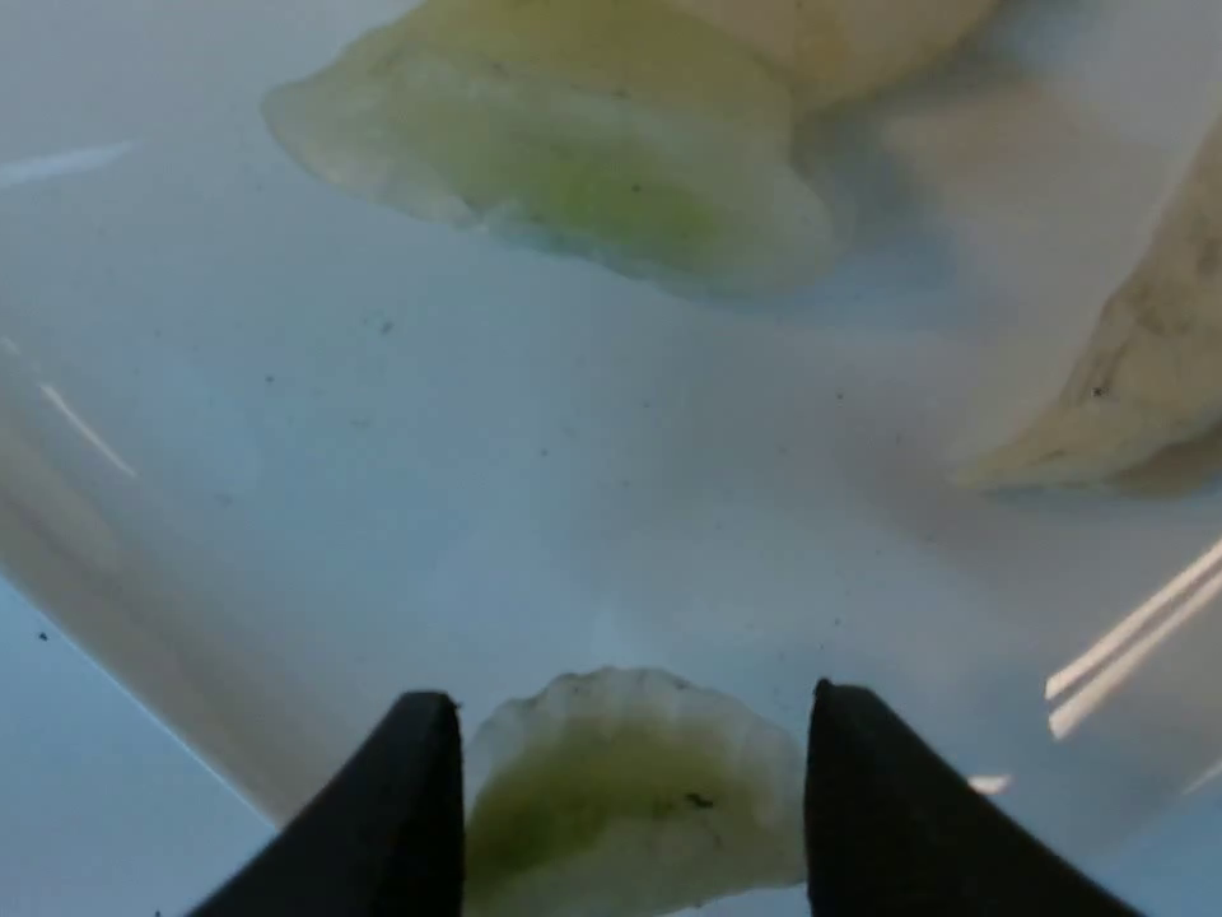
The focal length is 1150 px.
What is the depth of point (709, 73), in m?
0.121
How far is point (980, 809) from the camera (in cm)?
9.0
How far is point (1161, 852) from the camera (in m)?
0.149
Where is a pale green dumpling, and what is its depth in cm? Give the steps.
Position in the image: (561, 122)
Edge pixels: (342, 56), (805, 181)
Apparent span = sqrt((805 - 342)^2 + (181 - 56)^2) = 480 px
Actual span ≈ 5.3 cm
Depth = focal length * actual span / apparent span = 1150 * 5.3 / 480 = 12.7 cm
